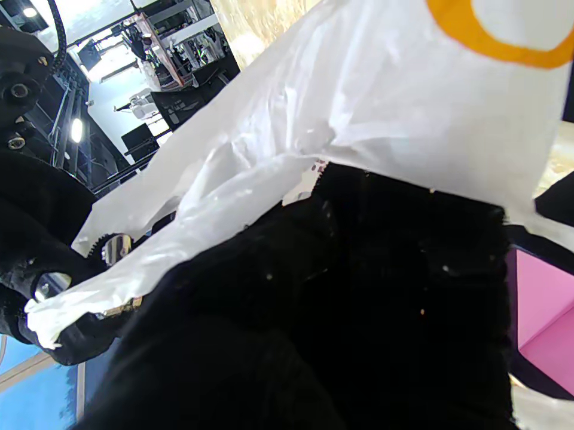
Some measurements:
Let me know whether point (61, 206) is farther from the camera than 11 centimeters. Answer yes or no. yes
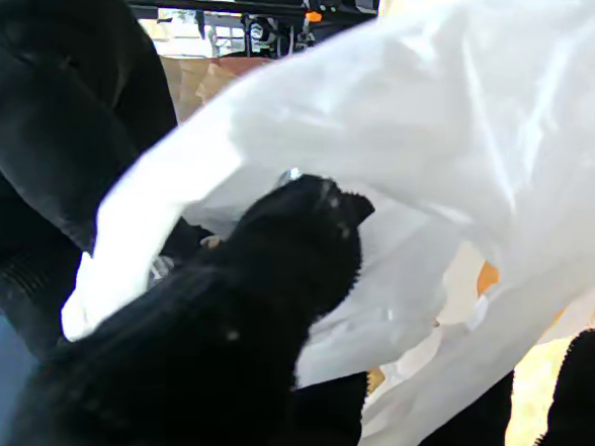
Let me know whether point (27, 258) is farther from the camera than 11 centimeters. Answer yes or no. yes
